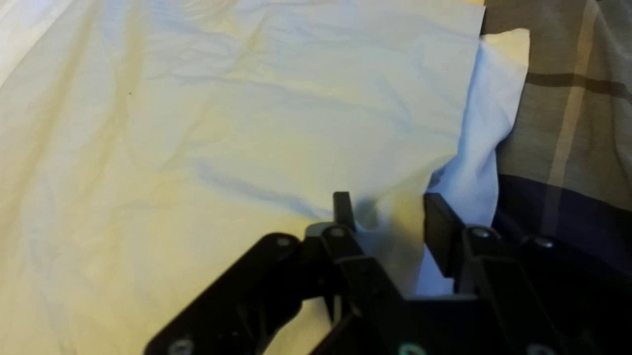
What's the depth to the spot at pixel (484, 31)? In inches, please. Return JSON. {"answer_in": 11.9}
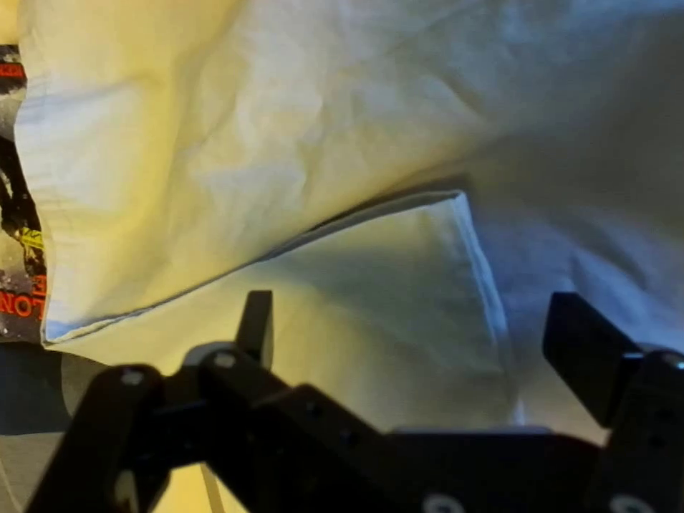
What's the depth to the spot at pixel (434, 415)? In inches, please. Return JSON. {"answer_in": 7.6}
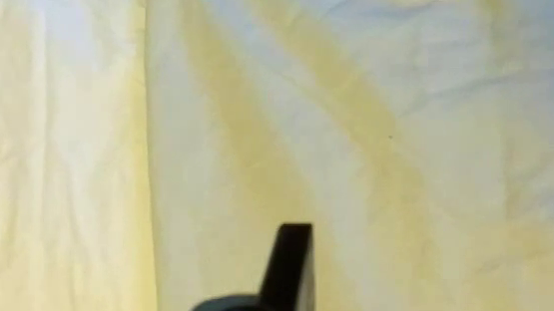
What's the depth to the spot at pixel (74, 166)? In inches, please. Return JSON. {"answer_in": 19.8}
